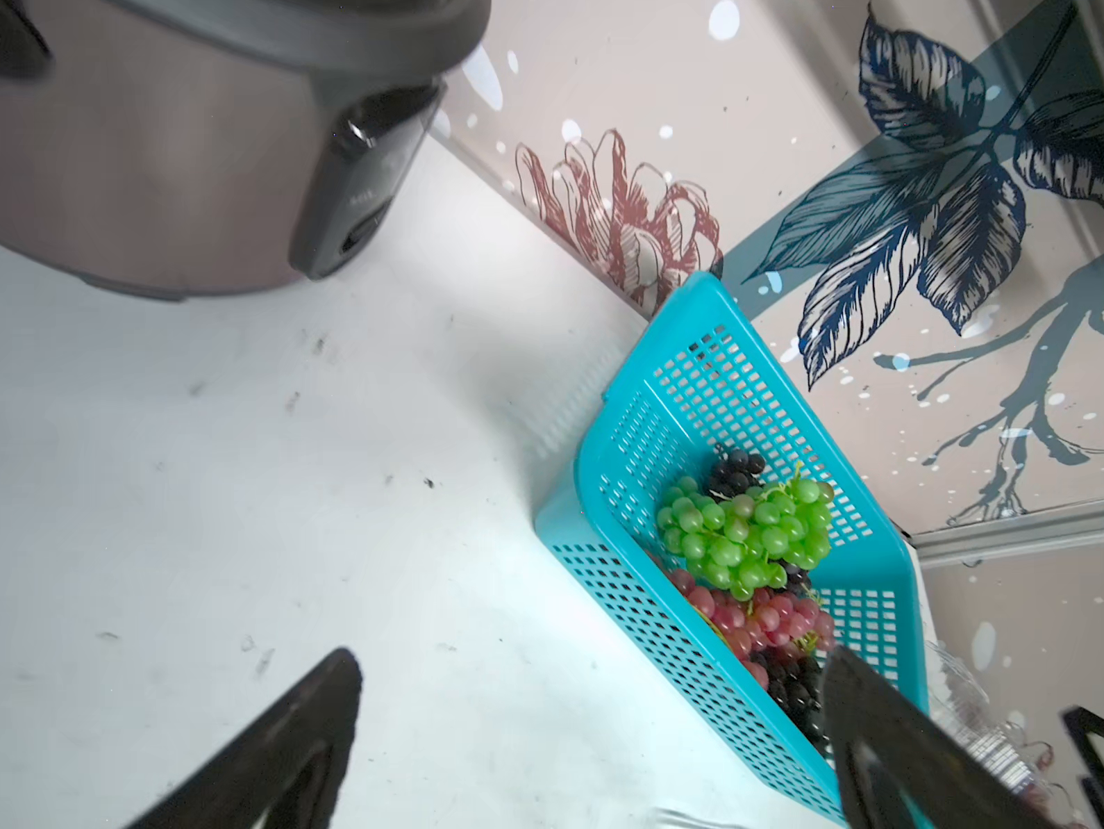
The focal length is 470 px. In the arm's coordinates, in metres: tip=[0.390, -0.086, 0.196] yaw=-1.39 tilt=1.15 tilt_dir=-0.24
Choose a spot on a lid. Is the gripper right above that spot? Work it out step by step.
Lid: pixel (388, 37)
Where the gripper would land: (318, 681)
Gap right in the picture ≈ -0.068 m (measured parallel to the ground, though from here the point appears right of the landing spot)
Gap up in the picture ≈ 0.160 m
Picture right, in the arm's axes = (cos(yaw), sin(yaw)) = (cos(-1.39), sin(-1.39)) = (0.180, -0.984)
Picture up, in the arm's axes = (-sin(yaw), cos(yaw)) = (0.984, 0.180)
Move = gap right × picture right + gap up × picture up = -0.068 × (0.180, -0.984) + 0.160 × (0.984, 0.180) = (0.145, 0.096) m
Target = tip + move = (0.390, -0.086) + (0.145, 0.096) = (0.535, 0.010) m
Distance to move = √(0.145² + 0.096²) = 0.174 m
Lined up (within 0.02 m)? 0.174 ≥ 0.02, so no
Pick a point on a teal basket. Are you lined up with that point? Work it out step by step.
Teal basket: pixel (703, 392)
Where the gripper would land: (318, 681)
Gap right in the picture ≈ 0.261 m
Gap up in the picture ≈ 0.221 m
Picture right, in the arm's axes = (cos(yaw), sin(yaw)) = (cos(-1.39), sin(-1.39)) = (0.180, -0.984)
Picture up, in the arm's axes = (-sin(yaw), cos(yaw)) = (0.984, 0.180)
Move = gap right × picture right + gap up × picture up = 0.261 × (0.180, -0.984) + 0.221 × (0.984, 0.180) = (0.264, -0.217) m
Target = tip + move = (0.390, -0.086) + (0.264, -0.217) = (0.654, -0.303) m
Distance to move = √(0.264² + (-0.217)²) = 0.342 m
Lined up (within 0.02 m)? 0.342 ≥ 0.02, so no
